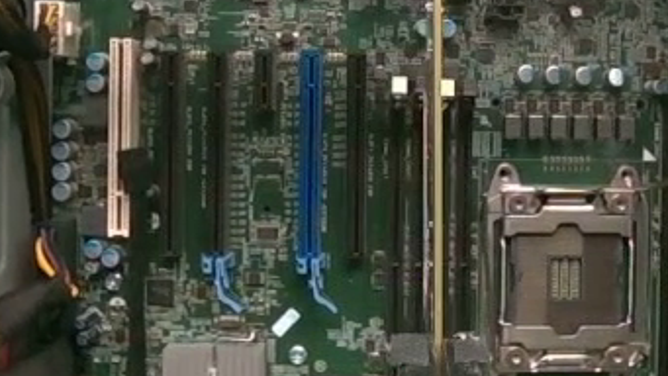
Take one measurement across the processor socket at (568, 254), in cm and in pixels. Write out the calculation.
True size ≈ 8.3 cm
Edge pixels: (568, 188), (568, 373)
Size in pixels = 373 − 188 = 185 px
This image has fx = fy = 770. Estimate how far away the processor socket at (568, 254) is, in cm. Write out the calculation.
Depth = focal length × true size ÷ size in pixels = 770 × 8.3 ÷ 185 = 34.5 cm
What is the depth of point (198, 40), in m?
0.345
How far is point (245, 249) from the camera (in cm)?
34.6
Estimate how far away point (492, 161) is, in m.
0.350
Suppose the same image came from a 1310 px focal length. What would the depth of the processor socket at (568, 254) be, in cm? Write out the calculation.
Depth = focal length × true size ÷ size in pixels = 1310 × 8.3 ÷ 185 = 58.8 cm
